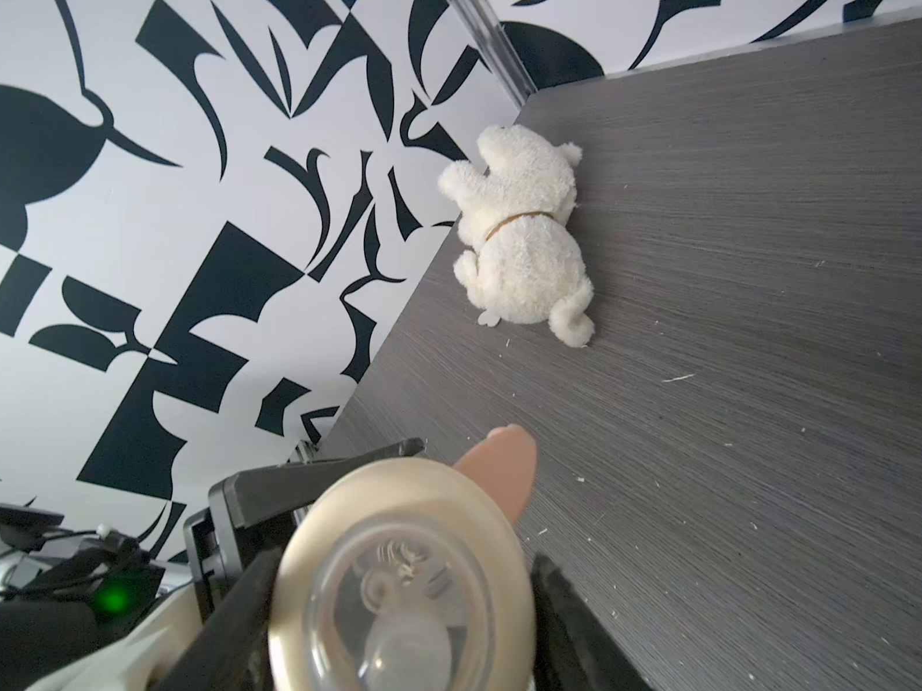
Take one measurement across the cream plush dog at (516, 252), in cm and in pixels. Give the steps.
True size ≈ 22.7 cm
Edges: (506, 127), (522, 323)
Apparent size = sqrt((522 - 506)^2 + (323 - 127)^2) = 197 px
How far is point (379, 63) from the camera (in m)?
0.593
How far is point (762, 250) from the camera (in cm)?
32.7
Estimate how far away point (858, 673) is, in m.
0.212
